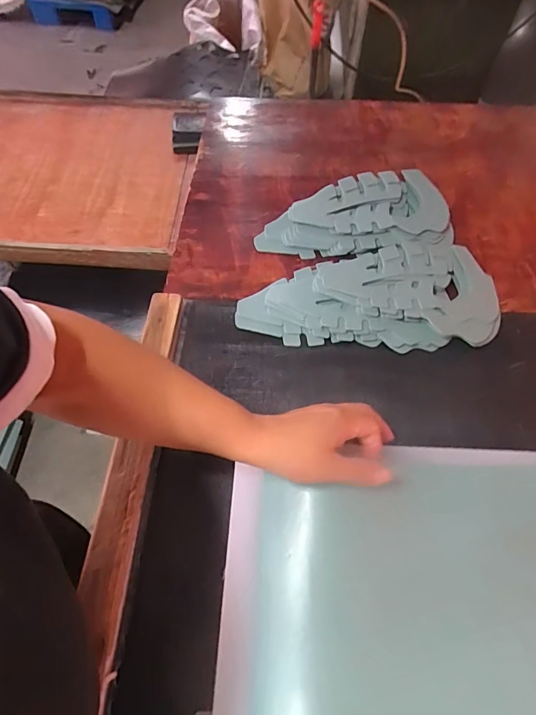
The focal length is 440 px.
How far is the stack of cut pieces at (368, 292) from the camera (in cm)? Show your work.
Opposite edges: (234, 315), (497, 296)
Physical span ≈ 29.9 cm
Apparent span = √((497 - 234)² + (315 - 296)²) = 264 px
Depth = focal length · physical span / apparent span = 440 · 29.9 / 264 = 49.8 cm
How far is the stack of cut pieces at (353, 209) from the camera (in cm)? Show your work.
Opposite edges: (254, 239), (450, 211)
Physical span ≈ 25.6 cm
Apparent span = √((450 - 254)² + (239 - 211)²) = 198 px
Depth = focal length · physical span / apparent span = 440 · 25.6 / 198 = 56.9 cm
